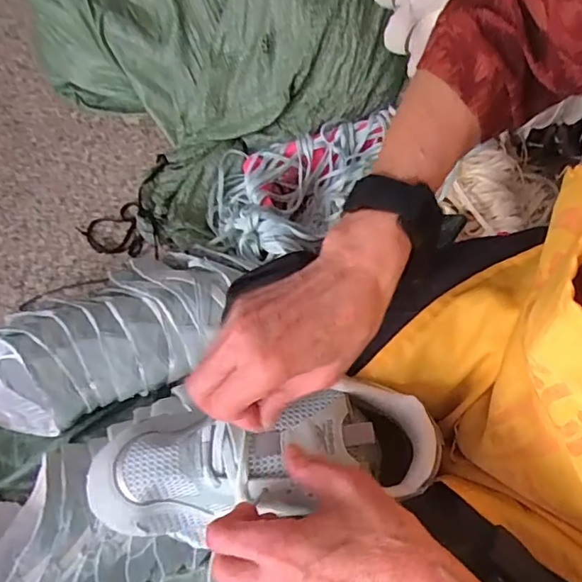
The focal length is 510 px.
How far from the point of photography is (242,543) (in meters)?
0.287

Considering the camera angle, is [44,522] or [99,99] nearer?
[44,522]

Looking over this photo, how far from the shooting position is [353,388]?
388 millimetres

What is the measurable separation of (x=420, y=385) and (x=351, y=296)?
0.134 meters

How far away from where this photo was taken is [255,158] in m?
0.836

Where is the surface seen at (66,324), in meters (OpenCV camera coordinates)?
(-0.280, 0.049, 0.747)

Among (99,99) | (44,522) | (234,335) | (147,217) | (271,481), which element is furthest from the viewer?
(99,99)

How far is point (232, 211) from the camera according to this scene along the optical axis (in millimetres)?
895

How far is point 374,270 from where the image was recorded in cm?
31.7

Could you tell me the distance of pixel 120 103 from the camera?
1032 mm

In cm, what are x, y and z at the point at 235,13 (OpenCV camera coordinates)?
(-7.0, -42.5, 85.6)

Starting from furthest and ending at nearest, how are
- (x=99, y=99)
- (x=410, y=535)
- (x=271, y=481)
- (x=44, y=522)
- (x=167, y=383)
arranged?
(x=99, y=99)
(x=167, y=383)
(x=44, y=522)
(x=271, y=481)
(x=410, y=535)

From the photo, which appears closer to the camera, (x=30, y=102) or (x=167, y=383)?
(x=167, y=383)

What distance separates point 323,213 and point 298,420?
52.1 cm

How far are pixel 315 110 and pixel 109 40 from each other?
34.5 centimetres

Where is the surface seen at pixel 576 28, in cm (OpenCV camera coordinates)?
(16.8, -15.2, 28.1)

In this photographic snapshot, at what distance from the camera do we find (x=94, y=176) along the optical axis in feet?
3.356

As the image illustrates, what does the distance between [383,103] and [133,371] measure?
566 mm

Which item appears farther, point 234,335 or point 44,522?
point 44,522

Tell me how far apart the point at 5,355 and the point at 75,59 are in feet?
1.698

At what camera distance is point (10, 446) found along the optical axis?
0.812 m

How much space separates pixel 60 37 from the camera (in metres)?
0.967

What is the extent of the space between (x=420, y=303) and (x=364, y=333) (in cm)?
9.9
